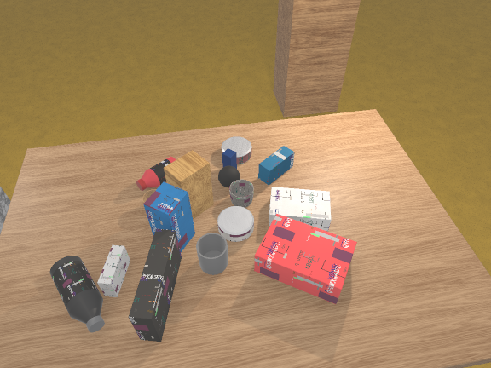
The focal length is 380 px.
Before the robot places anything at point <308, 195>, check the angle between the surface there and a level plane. 0 deg
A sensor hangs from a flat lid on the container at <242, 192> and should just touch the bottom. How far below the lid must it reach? 41 mm
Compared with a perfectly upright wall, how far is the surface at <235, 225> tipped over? 90 deg
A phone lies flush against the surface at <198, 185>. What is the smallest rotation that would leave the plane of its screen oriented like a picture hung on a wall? 0 deg
